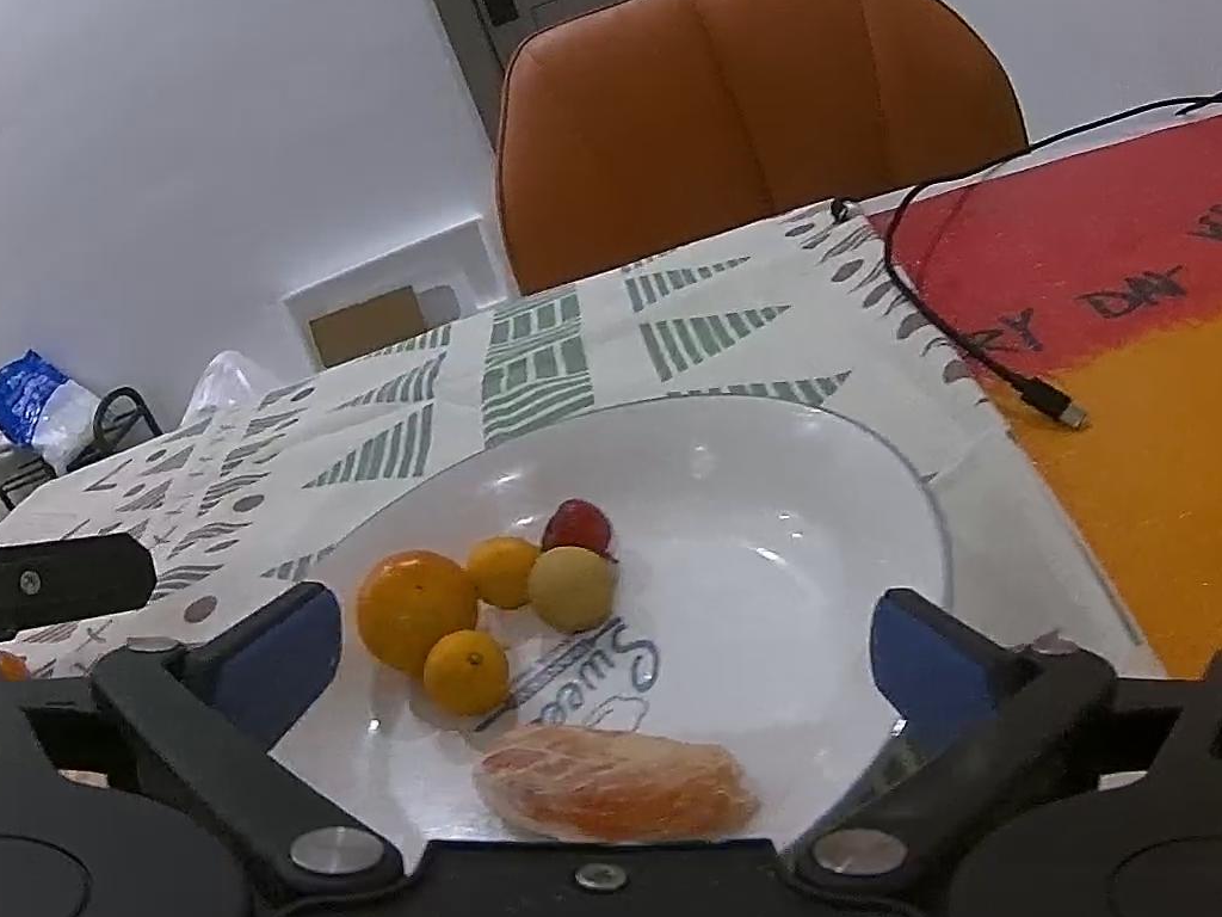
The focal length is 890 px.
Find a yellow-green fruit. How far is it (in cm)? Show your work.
Position in the image: (572, 582)
Opposite edges: (529, 590), (615, 590)
Apparent span = 615 - 529 = 86 px
Real span ≈ 2.5 cm
Depth = focal length · real span / apparent span = 890 · 2.5 / 86 = 25.9 cm
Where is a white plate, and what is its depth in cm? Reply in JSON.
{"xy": [764, 522], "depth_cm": 25.9}
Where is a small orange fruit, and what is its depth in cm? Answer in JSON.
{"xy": [419, 597], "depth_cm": 25.6}
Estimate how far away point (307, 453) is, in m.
0.47
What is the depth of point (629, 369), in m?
0.42
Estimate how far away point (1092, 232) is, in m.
0.39
